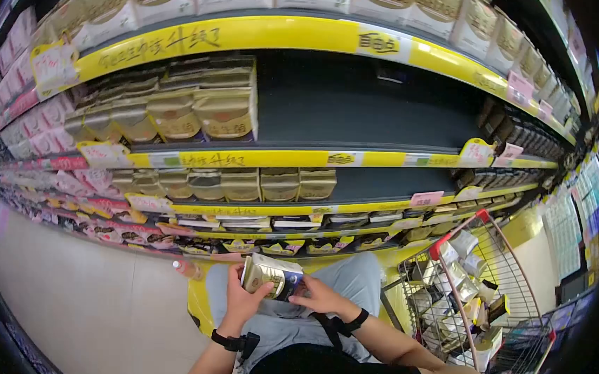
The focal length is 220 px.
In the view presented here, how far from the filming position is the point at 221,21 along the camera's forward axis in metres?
0.178

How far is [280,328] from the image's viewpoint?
521 millimetres

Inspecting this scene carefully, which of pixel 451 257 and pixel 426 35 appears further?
pixel 451 257

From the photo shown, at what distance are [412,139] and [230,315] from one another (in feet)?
2.195

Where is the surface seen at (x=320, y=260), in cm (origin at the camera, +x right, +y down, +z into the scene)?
(10.1, 34.4, 95.7)

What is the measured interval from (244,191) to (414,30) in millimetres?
496

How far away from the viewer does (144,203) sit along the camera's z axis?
55.0 centimetres

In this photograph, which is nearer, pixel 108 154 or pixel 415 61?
pixel 415 61

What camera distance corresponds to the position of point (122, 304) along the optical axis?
773 millimetres

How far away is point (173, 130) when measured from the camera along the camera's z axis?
316 millimetres

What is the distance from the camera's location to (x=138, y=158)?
1.188 ft

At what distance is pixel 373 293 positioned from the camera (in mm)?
614

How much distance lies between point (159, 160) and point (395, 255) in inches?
48.16

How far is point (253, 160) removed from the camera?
410mm

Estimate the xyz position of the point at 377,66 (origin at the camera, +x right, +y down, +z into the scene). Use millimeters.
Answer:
(251, -369, 564)

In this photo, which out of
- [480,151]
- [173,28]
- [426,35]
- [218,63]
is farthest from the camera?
[480,151]

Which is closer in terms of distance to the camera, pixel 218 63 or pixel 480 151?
pixel 218 63

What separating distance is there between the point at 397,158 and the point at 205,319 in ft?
3.742

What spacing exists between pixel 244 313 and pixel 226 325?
0.049 metres

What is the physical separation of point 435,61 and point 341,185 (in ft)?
1.309

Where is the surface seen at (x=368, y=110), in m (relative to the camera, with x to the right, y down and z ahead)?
(0.204, -0.219, 0.575)

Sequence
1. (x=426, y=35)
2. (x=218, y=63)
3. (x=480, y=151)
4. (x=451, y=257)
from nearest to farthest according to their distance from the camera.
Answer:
(x=426, y=35), (x=218, y=63), (x=480, y=151), (x=451, y=257)

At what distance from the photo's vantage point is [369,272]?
25.55 inches
